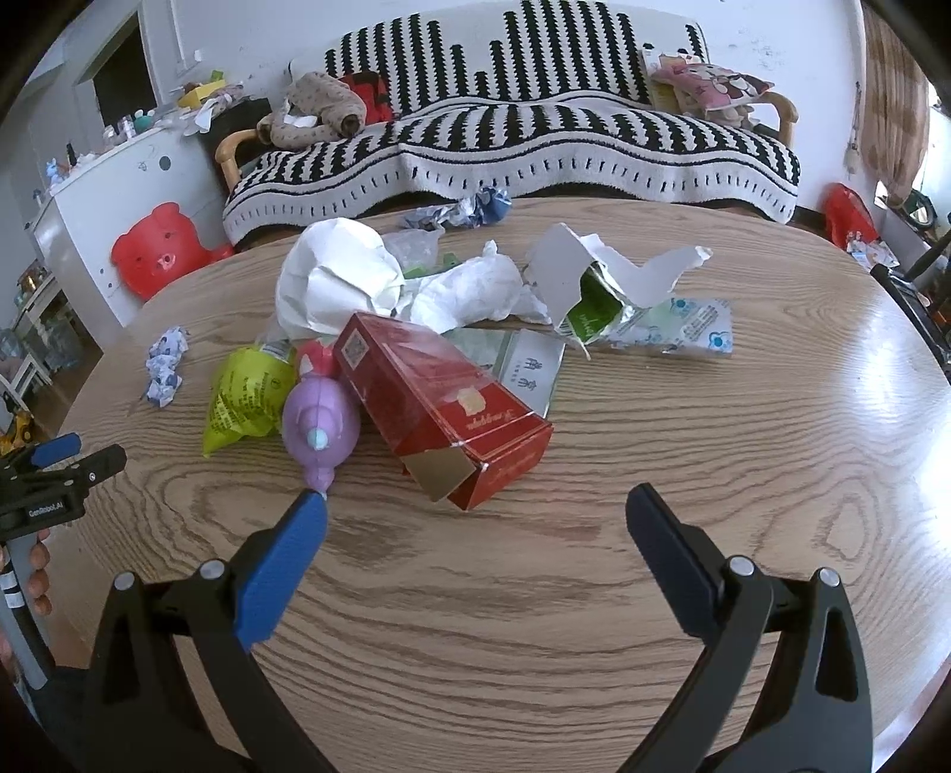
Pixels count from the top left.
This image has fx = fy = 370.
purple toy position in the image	(x=321, y=423)
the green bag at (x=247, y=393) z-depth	17.4 cm.
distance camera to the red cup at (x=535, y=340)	No red cup visible.
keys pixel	No keys visible.
